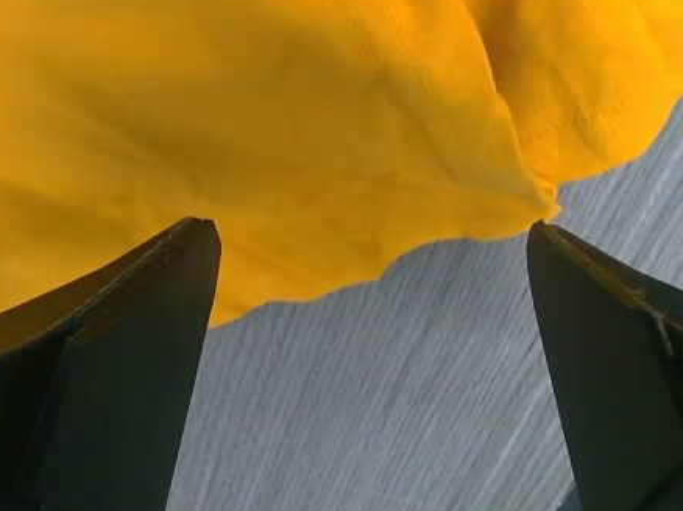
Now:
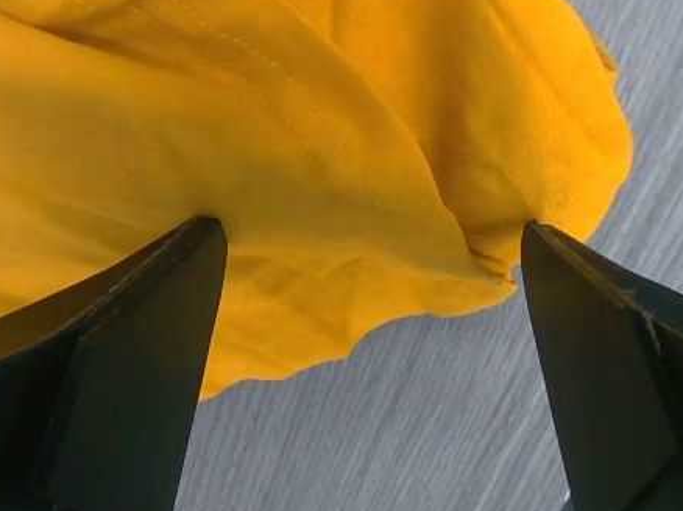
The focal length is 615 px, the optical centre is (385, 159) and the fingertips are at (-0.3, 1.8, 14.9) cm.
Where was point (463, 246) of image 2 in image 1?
[512, 153]
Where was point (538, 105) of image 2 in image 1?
out of view
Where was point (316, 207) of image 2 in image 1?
[358, 108]
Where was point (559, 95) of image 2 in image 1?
out of view
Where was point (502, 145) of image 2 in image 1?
[558, 37]
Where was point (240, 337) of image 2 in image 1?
[268, 254]
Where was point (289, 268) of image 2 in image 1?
[323, 179]
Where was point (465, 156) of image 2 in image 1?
[515, 51]
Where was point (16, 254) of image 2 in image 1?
[40, 143]
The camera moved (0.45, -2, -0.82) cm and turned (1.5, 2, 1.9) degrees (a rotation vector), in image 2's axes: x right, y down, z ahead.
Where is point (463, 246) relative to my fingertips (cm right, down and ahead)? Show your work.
Same point in image 1: (512, 153)
Lens distortion: small
Corrected for the turn = (512, 153) rotated by (-1.5, -2, -1.9) degrees = (490, 165)
Disparity in y = 165 - 246 = -81 px
Pixels from centre = 165 - 159 = 6 px
Depth = (focal length · move down - pixels from centre · move ahead) / disparity = (615 · (-2) - 6 · (-0.82)) / (-81) = (-1230 - (-4.92)) / (-81) = -1225.08 / (-81) = 15.1 cm
Right of the camera = (x - centre x) · depth / focal length = (463 - 385) · 15.1 / 615 = 1.9 cm
Down from the camera = (y - centre y) · depth / focal length = (246 - 159) · 15.1 / 615 = 2.1 cm
Offset = (right, down, depth) - fingertips = (1.9, 2.1, 15.1) - (-0.3, 1.8, 14.9) = (2.2, 0.3, 0.2) cm
Is that point where the fingertips would close? maybe
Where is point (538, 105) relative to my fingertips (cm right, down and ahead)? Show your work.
Same point in image 1: out of view, so can't triangulate
Estimated depth ≈ 13.2 cm
Right of the camera = (x - centre x) · depth / focal length = (538 - 385) · 13.2 / 615 = 3.3 cm
Down from the camera = (y - centre y) · depth / focal length = (105 - 159) · 13.2 / 615 = -1.2 cm
Offset = (right, down, depth) - fingertips = (3.3, -1.2, 13.2) - (-0.3, 1.8, 14.9) = (3.6, -3.0, -1.7) cm
Is that point where the fingertips would close? no
